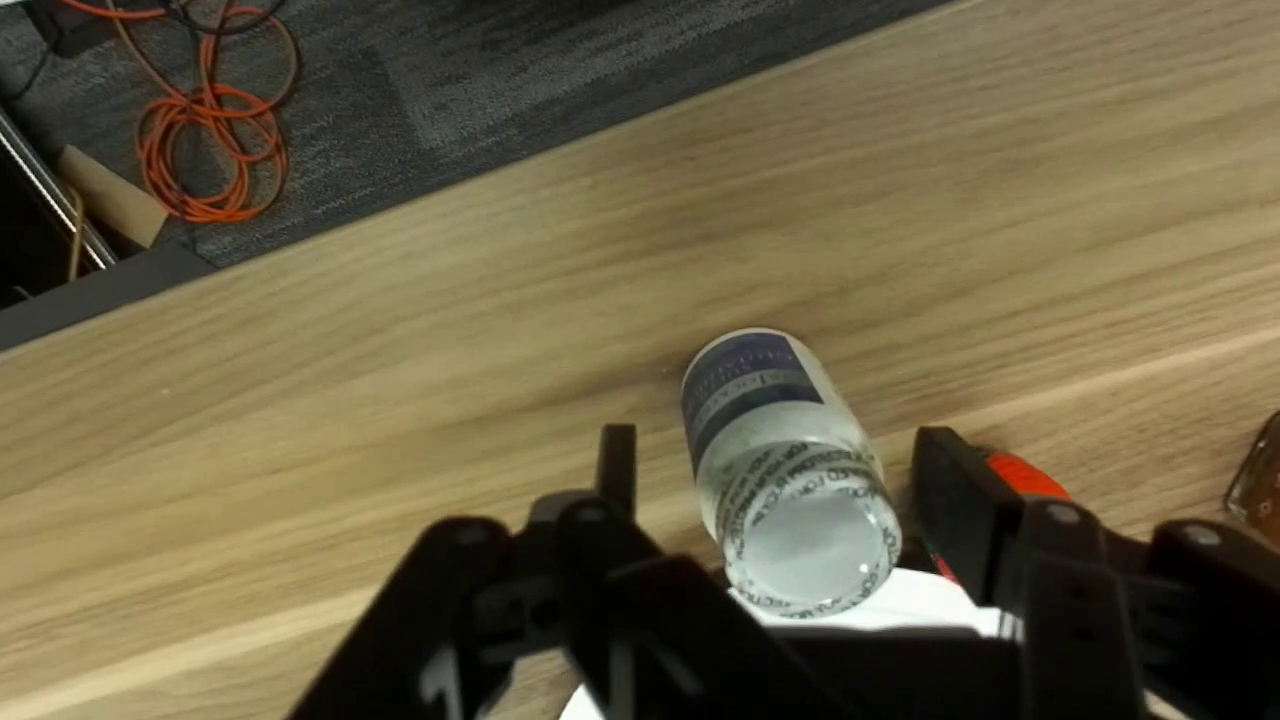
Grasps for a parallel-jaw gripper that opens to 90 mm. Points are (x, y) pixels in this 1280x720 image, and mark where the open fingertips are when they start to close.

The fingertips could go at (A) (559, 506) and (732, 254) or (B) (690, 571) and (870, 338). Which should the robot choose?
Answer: B

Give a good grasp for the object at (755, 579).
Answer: [[662, 512], [909, 423]]

